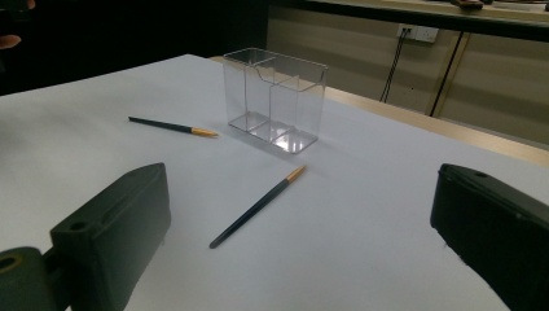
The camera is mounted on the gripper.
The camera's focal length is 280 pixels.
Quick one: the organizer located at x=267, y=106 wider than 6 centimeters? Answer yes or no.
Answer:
yes
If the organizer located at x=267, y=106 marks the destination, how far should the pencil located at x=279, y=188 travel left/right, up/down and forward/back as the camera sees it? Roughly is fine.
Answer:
1 centimeter left, 9 centimeters up and 5 centimeters forward
